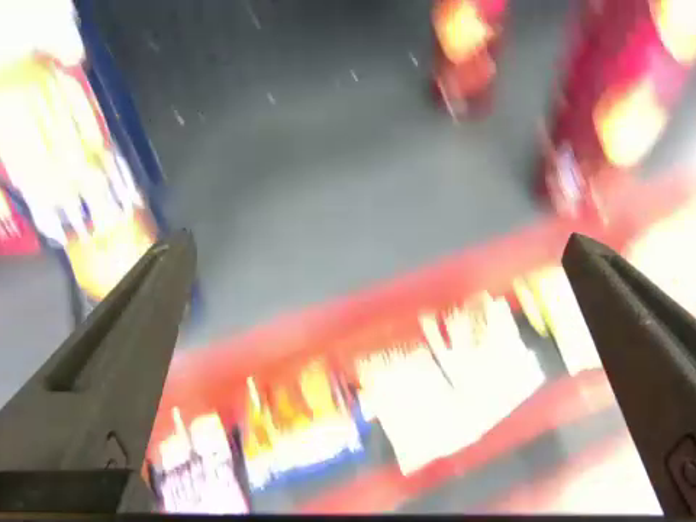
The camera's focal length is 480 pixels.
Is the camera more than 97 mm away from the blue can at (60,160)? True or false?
True
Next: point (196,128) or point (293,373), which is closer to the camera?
Point (293,373)
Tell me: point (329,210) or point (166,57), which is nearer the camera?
Point (329,210)
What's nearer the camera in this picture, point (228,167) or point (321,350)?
Point (321,350)
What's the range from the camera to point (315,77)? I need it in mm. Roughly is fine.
515 mm
